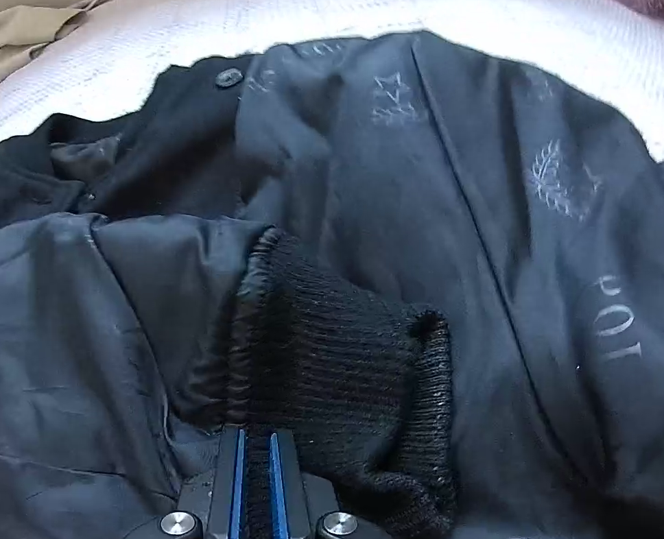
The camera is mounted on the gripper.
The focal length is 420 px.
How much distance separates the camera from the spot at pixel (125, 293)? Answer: approx. 12.0 centimetres
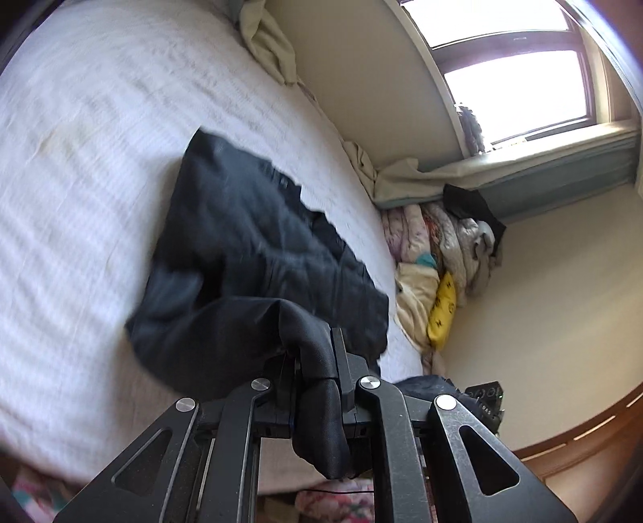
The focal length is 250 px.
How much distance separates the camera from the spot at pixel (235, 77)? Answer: approx. 42.4 centimetres
